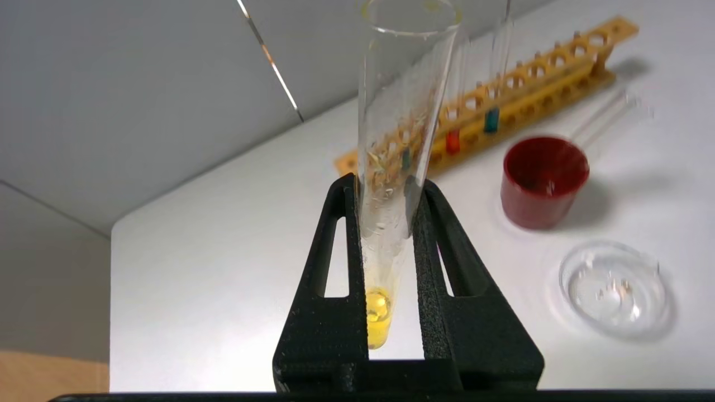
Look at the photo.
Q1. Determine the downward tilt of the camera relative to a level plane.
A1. 56 deg

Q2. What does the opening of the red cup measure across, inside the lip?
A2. 7 cm

